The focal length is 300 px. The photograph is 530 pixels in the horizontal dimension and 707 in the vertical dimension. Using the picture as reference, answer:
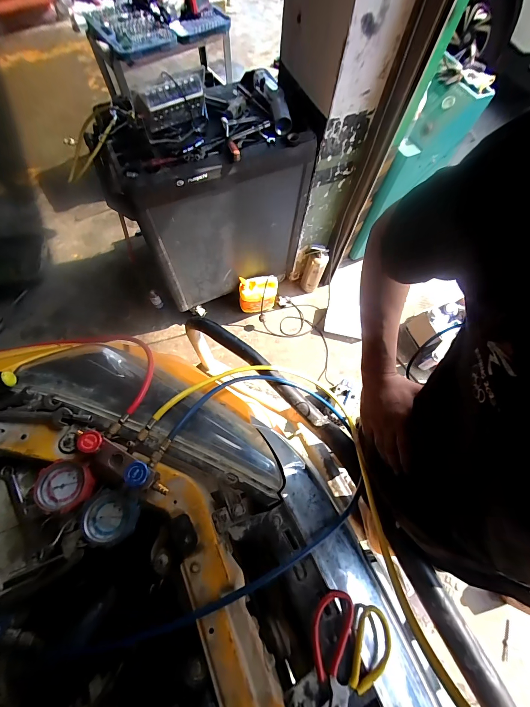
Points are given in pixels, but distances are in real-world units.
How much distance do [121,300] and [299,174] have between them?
105.1 centimetres

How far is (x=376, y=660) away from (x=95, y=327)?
65.21 inches

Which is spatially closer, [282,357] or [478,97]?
[478,97]

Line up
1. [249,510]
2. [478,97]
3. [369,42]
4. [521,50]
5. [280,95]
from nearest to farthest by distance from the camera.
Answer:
[249,510]
[369,42]
[280,95]
[478,97]
[521,50]

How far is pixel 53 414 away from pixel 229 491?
12.23 inches

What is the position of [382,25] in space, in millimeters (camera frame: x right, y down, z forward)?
(222, -622, 568)

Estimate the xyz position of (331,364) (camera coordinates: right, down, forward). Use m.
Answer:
(0.352, 0.061, 1.594)

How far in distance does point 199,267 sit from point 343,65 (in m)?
0.789

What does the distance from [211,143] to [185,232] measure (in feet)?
1.026

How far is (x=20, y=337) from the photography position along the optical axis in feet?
4.720

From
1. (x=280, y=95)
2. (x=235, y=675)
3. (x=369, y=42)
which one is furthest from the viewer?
(x=280, y=95)

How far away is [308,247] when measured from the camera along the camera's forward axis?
138.6 cm

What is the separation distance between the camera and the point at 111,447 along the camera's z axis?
449mm

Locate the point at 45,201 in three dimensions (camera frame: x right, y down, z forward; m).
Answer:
(-1.147, -0.793, 1.563)

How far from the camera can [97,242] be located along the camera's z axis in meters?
1.601

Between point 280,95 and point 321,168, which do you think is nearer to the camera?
point 280,95

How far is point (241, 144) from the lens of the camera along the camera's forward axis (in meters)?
0.843

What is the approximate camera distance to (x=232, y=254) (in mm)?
1255

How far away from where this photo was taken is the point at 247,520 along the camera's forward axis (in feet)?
1.629

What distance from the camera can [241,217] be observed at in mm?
1111

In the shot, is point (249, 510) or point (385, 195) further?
point (385, 195)

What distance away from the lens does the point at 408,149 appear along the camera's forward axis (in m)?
0.972

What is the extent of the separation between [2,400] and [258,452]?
0.425 metres
